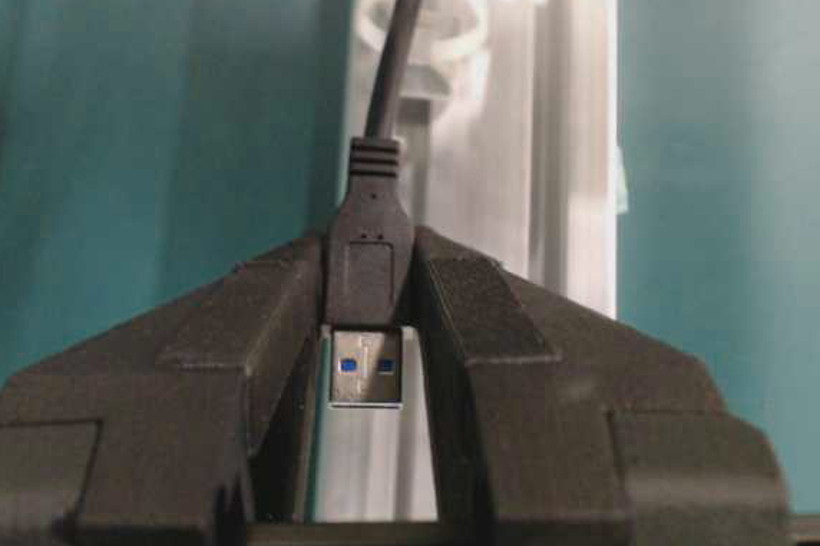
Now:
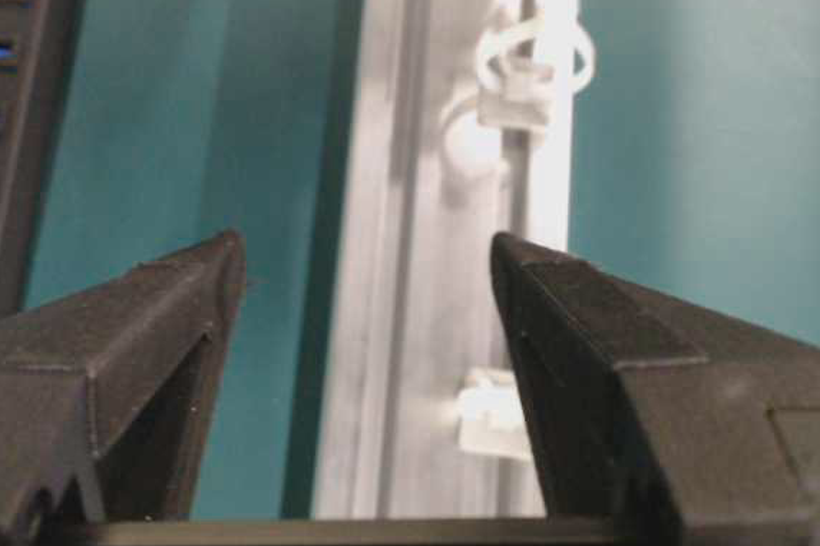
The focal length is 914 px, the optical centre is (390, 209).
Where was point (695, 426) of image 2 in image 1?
on the gripper
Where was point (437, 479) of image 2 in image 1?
out of view
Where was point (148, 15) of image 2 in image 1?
[68, 225]
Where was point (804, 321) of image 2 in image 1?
out of view
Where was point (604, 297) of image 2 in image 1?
on the gripper
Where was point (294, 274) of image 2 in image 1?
out of view
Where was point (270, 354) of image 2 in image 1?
out of view
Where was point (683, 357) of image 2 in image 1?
on the gripper
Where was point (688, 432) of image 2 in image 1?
on the gripper
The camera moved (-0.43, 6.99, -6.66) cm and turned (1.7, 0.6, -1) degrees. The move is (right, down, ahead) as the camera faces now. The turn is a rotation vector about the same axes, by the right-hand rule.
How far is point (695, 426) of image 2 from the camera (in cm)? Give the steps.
Same point in image 1: it moves with the camera, so can't triangulate
Estimated depth ≈ 7.8 cm
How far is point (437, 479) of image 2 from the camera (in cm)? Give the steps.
Same point in image 1: out of view, so can't triangulate
Estimated depth ≈ 22.5 cm
